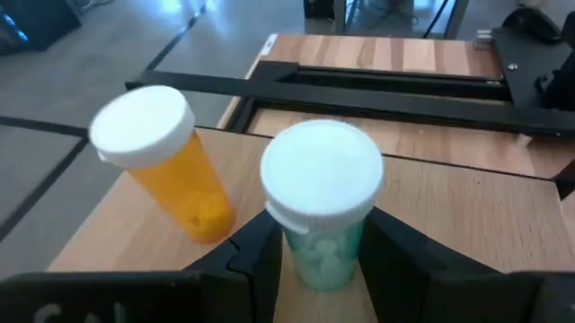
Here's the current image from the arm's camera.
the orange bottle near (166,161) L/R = left
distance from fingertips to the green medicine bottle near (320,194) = 5 centimeters
